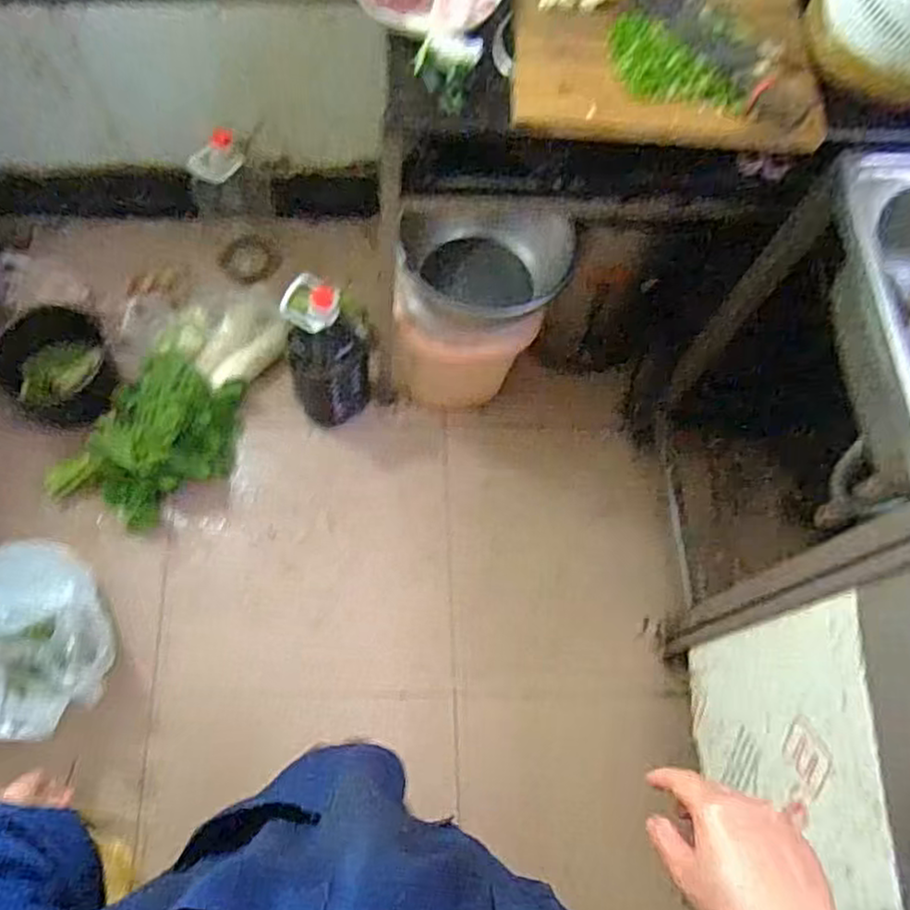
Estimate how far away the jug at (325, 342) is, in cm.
144.1
